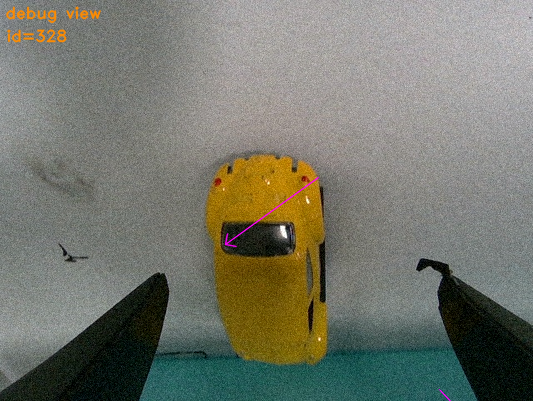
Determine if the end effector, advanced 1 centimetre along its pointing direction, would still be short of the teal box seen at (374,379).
Yes.
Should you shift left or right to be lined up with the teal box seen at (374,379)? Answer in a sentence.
For alignment with the teal box seen at (374,379), the direction of travel is right.
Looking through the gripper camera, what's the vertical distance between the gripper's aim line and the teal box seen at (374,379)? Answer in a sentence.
Relative to where the jaws point in the wrist view, the teal box seen at (374,379) is 9.0 centimetres down.
